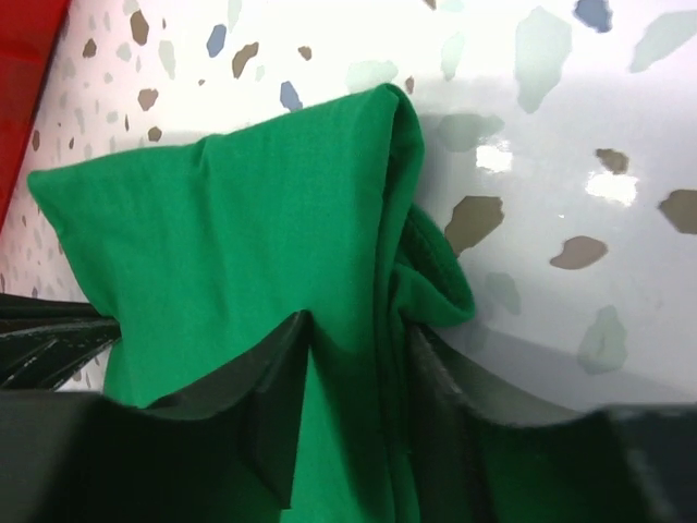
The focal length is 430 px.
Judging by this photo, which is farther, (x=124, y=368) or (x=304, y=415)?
(x=124, y=368)

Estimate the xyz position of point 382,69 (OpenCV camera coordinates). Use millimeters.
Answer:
(9, -68, 146)

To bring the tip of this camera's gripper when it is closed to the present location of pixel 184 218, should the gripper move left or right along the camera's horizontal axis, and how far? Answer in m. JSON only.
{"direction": "left", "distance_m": 0.078}

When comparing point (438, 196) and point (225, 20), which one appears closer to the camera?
point (438, 196)

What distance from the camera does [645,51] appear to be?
103mm

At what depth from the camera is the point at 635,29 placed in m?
0.103

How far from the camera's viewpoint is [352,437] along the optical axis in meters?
0.138

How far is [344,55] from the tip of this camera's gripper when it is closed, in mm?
95

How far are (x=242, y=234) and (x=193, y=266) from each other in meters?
0.042

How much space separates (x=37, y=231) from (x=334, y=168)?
1.138ft

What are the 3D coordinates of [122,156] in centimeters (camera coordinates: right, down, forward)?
(-11.9, -5.7, 21.4)

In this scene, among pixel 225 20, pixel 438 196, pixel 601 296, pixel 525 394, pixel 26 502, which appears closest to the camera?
pixel 26 502

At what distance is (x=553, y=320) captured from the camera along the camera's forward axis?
0.403ft

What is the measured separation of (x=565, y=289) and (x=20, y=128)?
39.8cm

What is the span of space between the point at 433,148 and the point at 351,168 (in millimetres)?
32

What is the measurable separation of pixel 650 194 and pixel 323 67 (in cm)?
11.7

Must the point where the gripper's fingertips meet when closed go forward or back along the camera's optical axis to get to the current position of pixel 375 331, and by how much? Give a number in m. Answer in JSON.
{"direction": "back", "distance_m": 0.020}

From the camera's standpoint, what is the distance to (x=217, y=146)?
175 millimetres

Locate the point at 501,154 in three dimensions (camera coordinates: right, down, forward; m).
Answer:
(0.043, -0.034, 0.126)

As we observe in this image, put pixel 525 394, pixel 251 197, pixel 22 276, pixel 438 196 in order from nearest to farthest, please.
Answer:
pixel 525 394
pixel 438 196
pixel 251 197
pixel 22 276

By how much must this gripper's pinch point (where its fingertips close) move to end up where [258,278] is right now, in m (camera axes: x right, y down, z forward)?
(-0.038, -0.014, 0.022)

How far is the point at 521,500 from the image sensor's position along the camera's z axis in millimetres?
48

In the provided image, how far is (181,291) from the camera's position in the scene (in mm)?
210

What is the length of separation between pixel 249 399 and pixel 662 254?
103mm

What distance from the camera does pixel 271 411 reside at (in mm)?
84

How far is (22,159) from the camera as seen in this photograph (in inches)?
13.98
